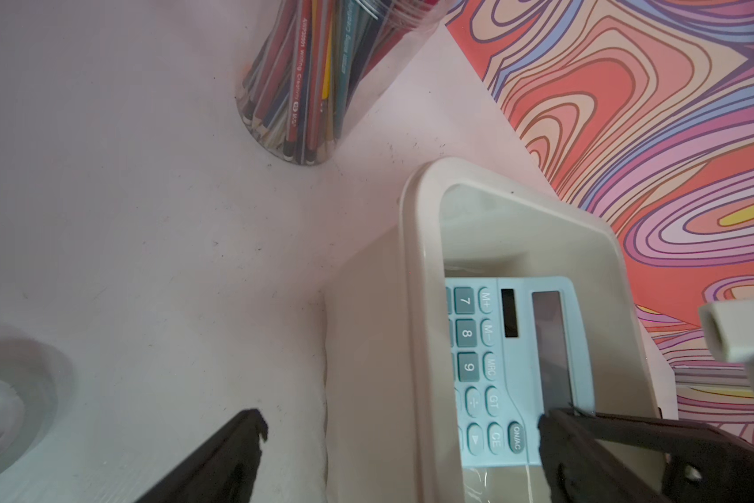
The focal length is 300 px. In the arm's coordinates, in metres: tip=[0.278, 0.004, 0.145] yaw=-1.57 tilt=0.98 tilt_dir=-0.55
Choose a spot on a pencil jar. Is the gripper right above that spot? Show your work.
Pencil jar: pixel (336, 48)
Spot straight below the gripper: (275, 395)
Gap right in the picture: about -0.018 m, ignoring height (the point only appears right of the landing spot because of the viewpoint)
Gap up in the picture: about 0.173 m
Picture right, in the arm's axes = (cos(yaw), sin(yaw)) = (cos(-1.57), sin(-1.57)) = (0.001, -1.000)
Picture up, in the arm's axes = (-sin(yaw), cos(yaw)) = (1.000, 0.001)
Move = gap right * picture right + gap up * picture up = -0.018 * (0.001, -1.000) + 0.173 * (1.000, 0.001) = (0.173, 0.018) m
New position = tip + move = (0.278, 0.004) + (0.173, 0.018) = (0.451, 0.022) m
Distance to move = sqrt(0.173^2 + 0.018^2) = 0.174 m
Lined up (within 0.02 m)? 0.174 >= 0.02, so no
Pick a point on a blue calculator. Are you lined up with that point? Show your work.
Blue calculator: pixel (518, 345)
Spot straight below the gripper: (275, 395)
Gap right in the picture: about 0.133 m
Gap up in the picture: about 0.029 m
Picture right, in the arm's axes = (cos(yaw), sin(yaw)) = (cos(-1.57), sin(-1.57)) = (0.001, -1.000)
Picture up, in the arm's axes = (-sin(yaw), cos(yaw)) = (1.000, 0.001)
Move = gap right * picture right + gap up * picture up = 0.133 * (0.001, -1.000) + 0.029 * (1.000, 0.001) = (0.029, -0.133) m
New position = tip + move = (0.278, 0.004) + (0.029, -0.133) = (0.307, -0.129) m
Distance to move = sqrt(0.029^2 + (-0.133)^2) = 0.136 m
Lined up (within 0.02 m)? 0.136 >= 0.02, so no
